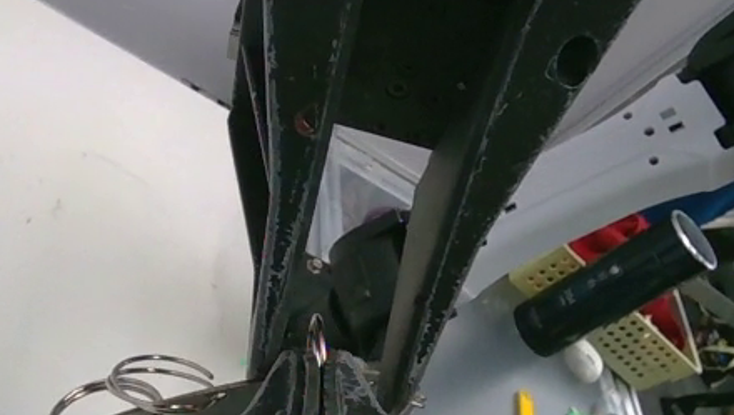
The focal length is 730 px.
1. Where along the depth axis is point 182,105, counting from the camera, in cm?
~65.1 cm
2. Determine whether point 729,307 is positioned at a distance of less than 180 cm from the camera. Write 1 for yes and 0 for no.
0
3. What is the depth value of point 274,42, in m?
~0.140 m
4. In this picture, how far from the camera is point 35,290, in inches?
~17.4 in
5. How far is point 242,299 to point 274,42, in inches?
~17.3 in
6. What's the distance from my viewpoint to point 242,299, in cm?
~56.0 cm
